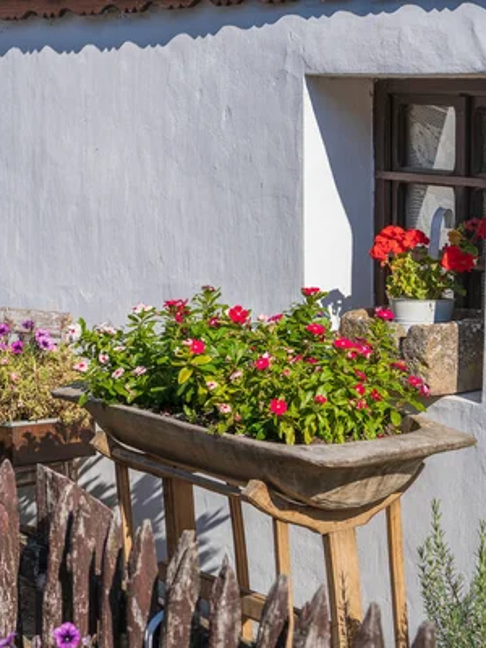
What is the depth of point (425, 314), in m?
4.69
